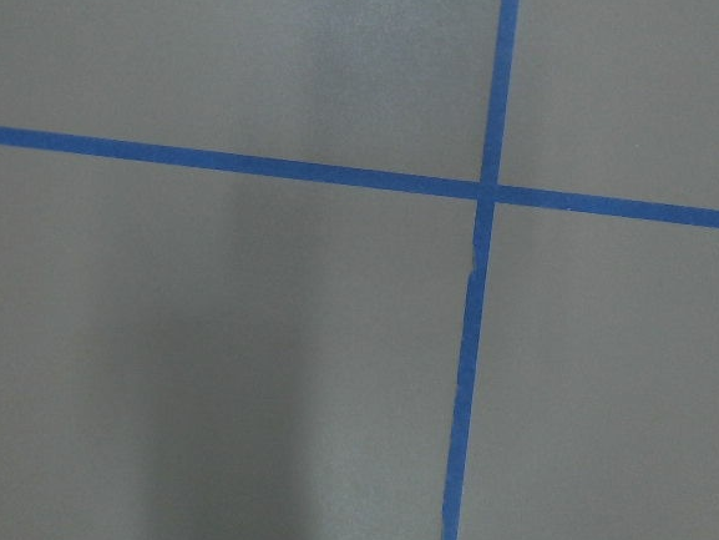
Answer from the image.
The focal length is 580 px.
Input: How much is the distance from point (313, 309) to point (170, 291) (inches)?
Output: 3.2 inches
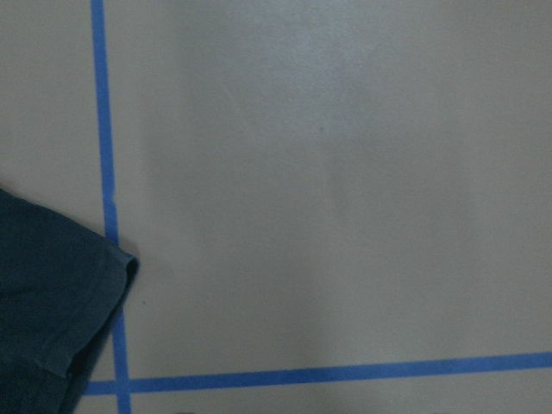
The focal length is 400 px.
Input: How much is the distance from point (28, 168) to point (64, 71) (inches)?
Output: 3.1 inches
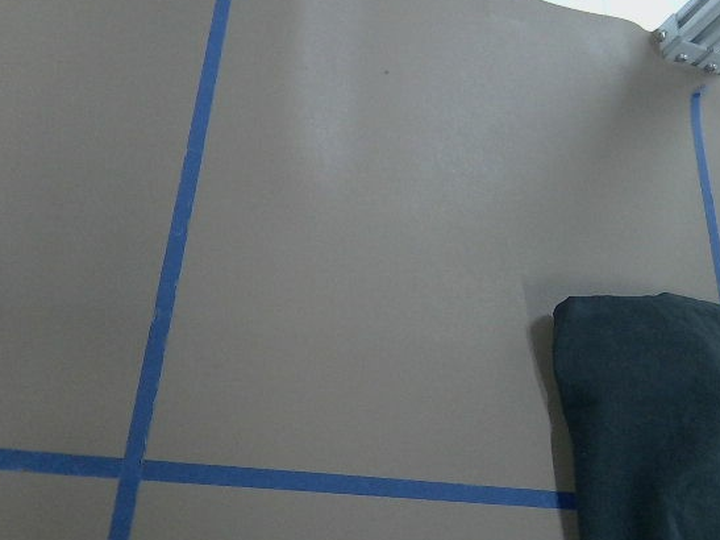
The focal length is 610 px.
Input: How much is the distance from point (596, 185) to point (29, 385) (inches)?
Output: 15.7 inches
